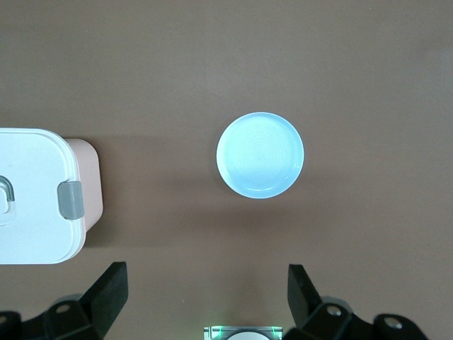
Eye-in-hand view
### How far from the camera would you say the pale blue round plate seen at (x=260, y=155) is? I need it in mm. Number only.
592

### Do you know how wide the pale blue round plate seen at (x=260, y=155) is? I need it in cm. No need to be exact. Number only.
19

